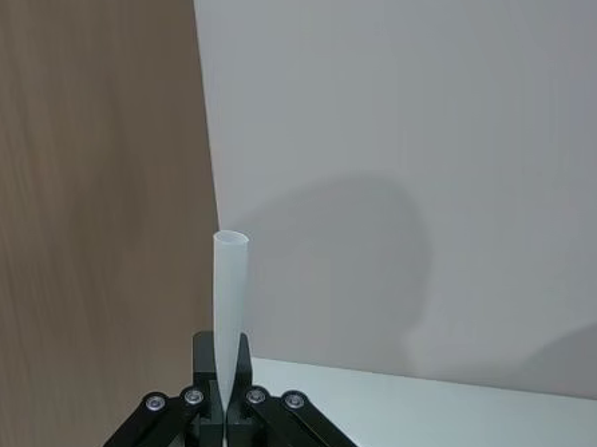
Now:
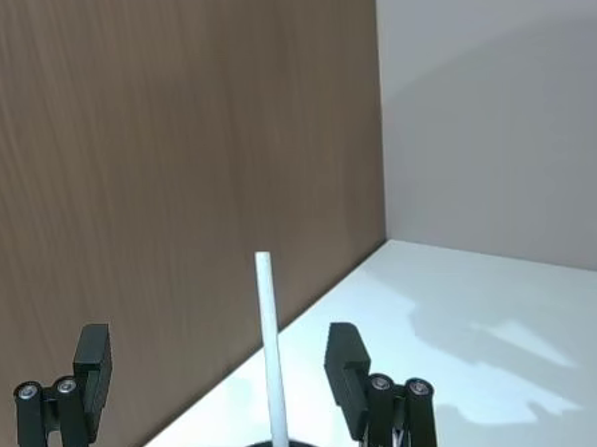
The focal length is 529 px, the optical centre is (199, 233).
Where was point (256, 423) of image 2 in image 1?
out of view
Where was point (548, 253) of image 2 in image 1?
[366, 362]
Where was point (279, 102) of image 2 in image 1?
[132, 255]
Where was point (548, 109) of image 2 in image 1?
[354, 245]
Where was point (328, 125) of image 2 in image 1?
[176, 265]
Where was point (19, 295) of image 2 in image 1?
out of view
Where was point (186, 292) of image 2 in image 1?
out of view
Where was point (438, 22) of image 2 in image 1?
[262, 171]
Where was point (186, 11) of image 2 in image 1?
[44, 190]
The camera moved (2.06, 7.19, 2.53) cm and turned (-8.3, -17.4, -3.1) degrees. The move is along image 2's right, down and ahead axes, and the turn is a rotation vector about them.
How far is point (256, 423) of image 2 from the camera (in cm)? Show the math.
Same point in image 1: out of view, so can't triangulate
Depth by eye ≈ 42.8 cm
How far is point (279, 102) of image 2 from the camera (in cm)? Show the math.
Same point in image 1: (132, 255)
Lens distortion: small
With the camera's turn undone = (132, 255) rotated by (8.3, 17.4, 3.1) degrees = (295, 178)
Shift in y = 178 − 102 = 76 px
Pixels from centre = 178 − 233 = -55 px
Depth = (focal length × move down − pixels from centre × move ahead) / shift = (529 × 7.19 − (-55) × 2.53) / 76 = (3803.51 − (-139.15)) / 76 = 3942.66 / 76 = 51.9 cm
